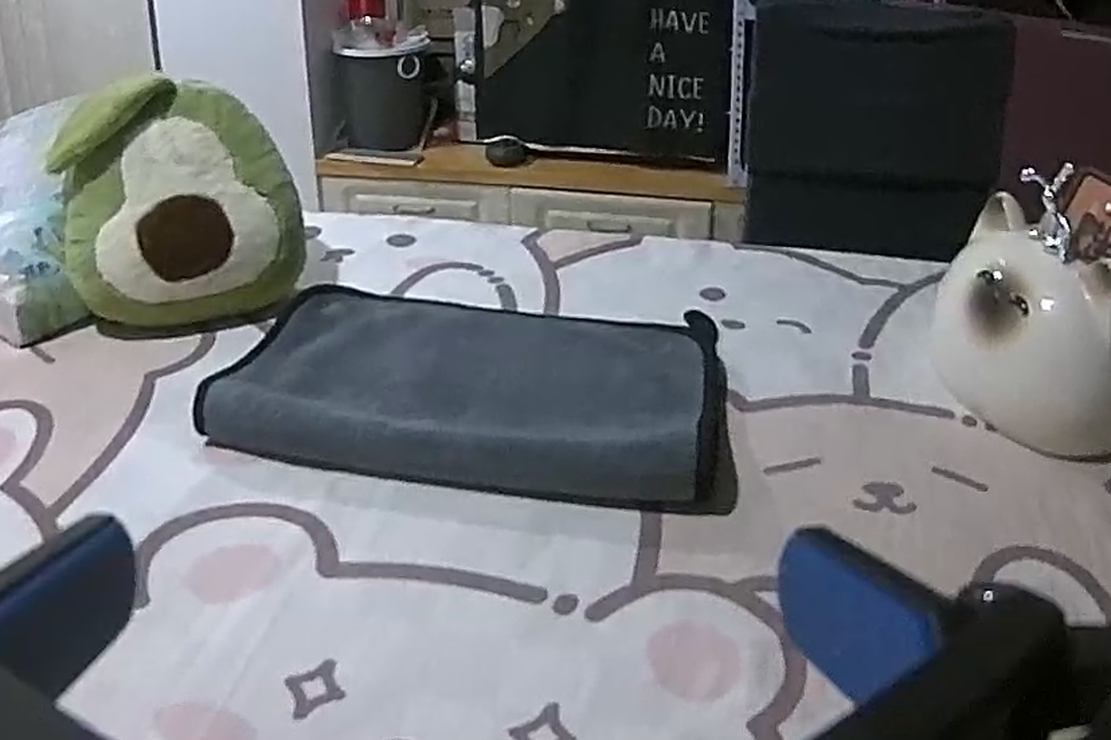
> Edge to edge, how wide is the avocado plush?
roughly 6.7 inches
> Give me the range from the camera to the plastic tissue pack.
roughly 26.8 inches
